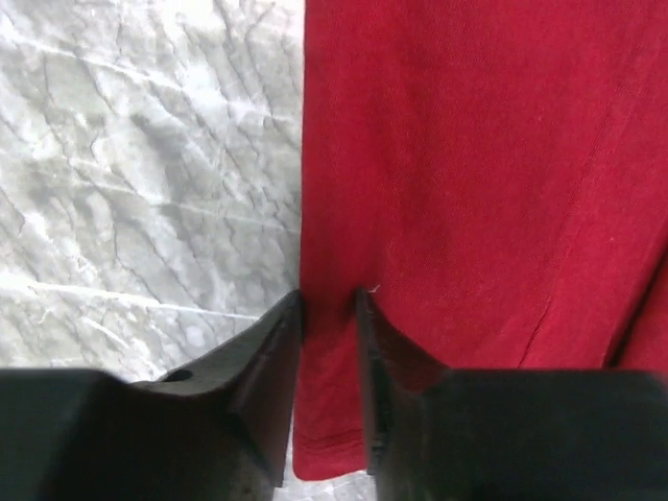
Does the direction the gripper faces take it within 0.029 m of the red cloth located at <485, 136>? No.
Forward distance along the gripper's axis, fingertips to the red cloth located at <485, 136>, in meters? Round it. The red cloth located at <485, 136> is 0.03 m ahead.
